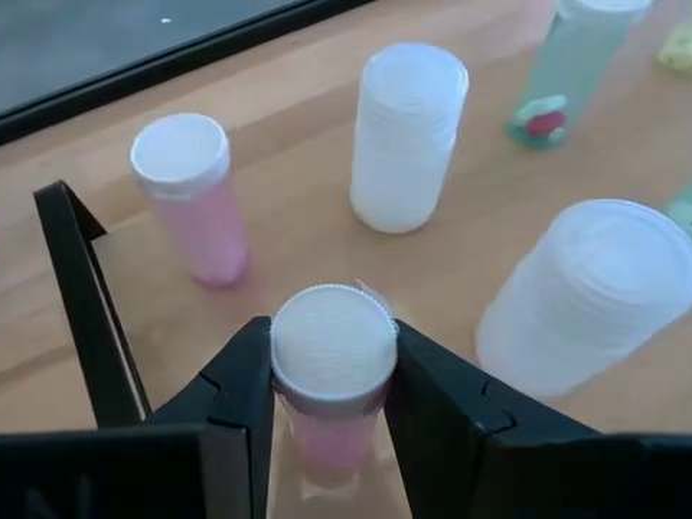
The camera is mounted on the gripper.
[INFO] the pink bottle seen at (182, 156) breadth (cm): 2.3
